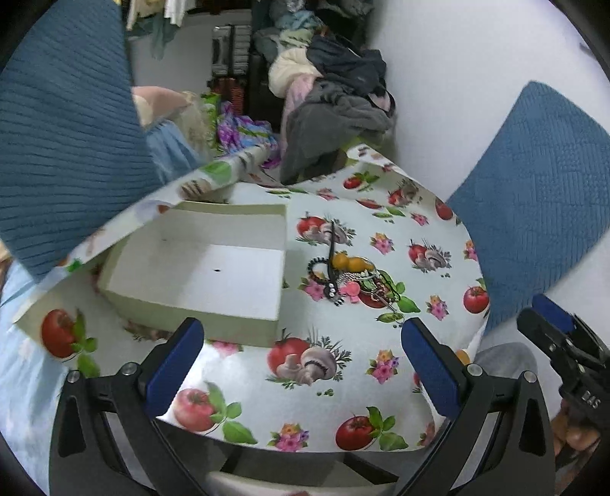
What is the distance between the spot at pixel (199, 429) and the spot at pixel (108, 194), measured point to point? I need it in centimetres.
38.4cm
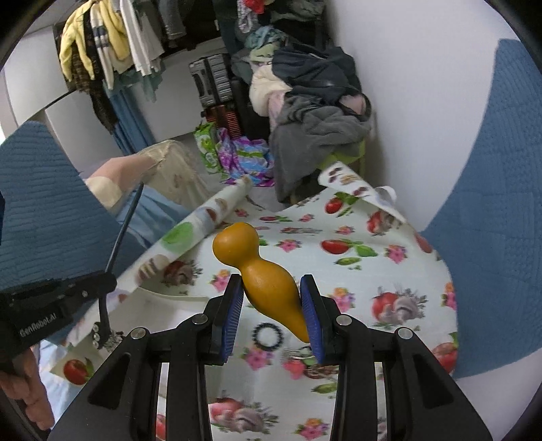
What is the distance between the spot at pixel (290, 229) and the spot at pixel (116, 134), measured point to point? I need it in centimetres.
245.2cm
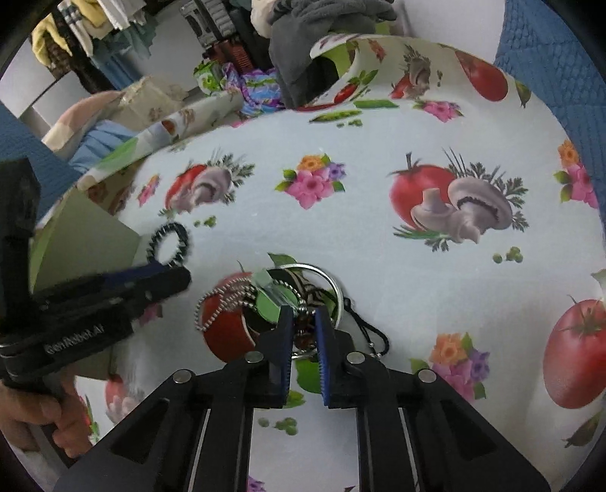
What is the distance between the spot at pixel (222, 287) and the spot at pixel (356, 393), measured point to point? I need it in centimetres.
12.8cm
